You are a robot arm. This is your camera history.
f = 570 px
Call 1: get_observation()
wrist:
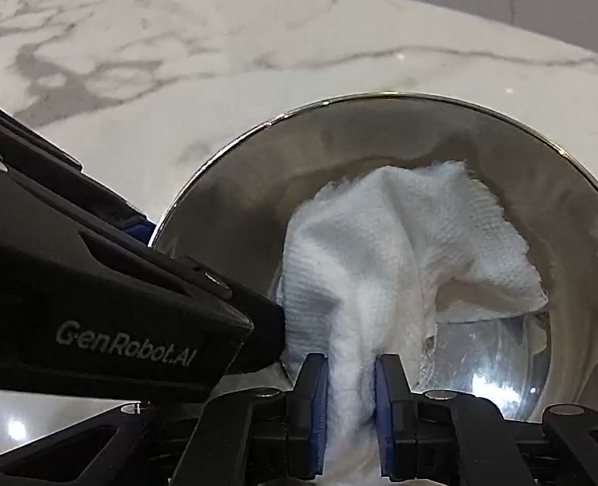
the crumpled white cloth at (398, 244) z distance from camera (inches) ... 5.9
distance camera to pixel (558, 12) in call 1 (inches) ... 47.2
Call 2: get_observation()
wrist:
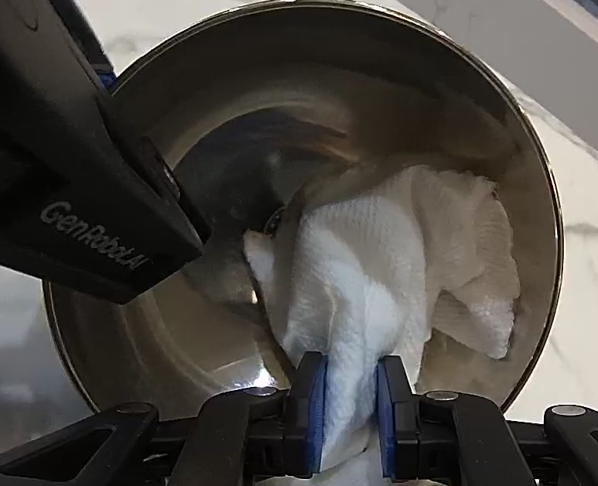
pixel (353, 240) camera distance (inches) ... 5.6
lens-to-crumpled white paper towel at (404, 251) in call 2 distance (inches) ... 5.6
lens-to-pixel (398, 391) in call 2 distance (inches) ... 4.5
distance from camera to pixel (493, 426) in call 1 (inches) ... 3.4
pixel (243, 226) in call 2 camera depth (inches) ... 6.1
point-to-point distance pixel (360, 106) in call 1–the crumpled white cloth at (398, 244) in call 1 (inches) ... 1.5
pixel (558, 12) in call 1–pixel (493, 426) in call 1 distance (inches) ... 54.4
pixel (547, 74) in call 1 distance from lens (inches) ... 14.8
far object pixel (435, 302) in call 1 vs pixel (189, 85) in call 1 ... pixel (189, 85) in call 1
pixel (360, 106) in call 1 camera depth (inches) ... 6.1
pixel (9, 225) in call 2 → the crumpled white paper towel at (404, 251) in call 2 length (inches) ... 4.0
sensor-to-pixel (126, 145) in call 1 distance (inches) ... 12.5
